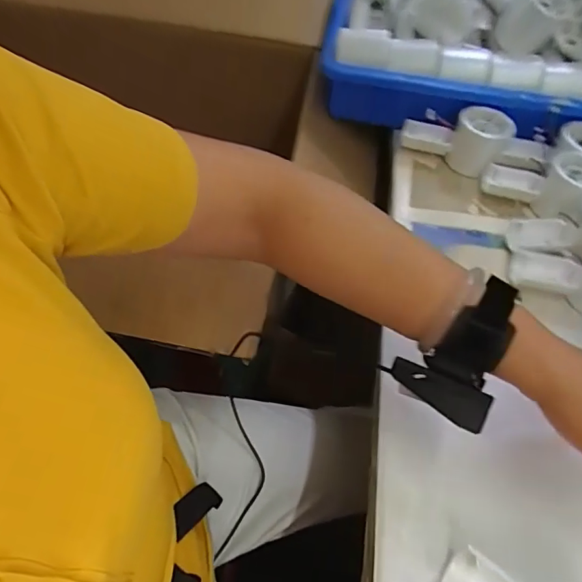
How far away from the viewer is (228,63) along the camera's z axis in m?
0.698

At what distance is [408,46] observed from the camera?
556 mm

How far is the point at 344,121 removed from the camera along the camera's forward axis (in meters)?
0.611

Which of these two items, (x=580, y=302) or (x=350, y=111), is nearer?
(x=580, y=302)

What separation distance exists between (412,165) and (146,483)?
460 millimetres

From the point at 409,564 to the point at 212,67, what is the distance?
684 mm

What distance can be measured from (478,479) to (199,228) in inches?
11.49

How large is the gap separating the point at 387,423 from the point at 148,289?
9.85 inches

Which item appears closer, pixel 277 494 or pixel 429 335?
pixel 429 335

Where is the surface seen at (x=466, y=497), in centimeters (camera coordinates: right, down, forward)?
(13.8, 16.3, 37.0)

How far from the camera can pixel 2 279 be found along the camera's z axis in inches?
8.11

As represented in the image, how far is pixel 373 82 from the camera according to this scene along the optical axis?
550 mm

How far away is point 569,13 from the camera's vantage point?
53.3 centimetres

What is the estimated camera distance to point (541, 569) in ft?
1.116

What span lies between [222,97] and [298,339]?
0.437 m

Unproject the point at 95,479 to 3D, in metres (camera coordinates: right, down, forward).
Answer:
(-0.099, 0.096, 0.236)

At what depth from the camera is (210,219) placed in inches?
12.78

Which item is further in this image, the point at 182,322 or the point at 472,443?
the point at 182,322

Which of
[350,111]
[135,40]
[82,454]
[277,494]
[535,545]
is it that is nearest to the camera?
[82,454]

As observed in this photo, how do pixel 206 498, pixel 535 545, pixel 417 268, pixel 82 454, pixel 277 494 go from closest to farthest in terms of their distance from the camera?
pixel 82 454, pixel 417 268, pixel 535 545, pixel 206 498, pixel 277 494

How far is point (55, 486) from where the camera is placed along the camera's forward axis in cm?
21.5

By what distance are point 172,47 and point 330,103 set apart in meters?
0.290

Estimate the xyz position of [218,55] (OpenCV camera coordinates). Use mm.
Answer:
(-107, -347, 694)
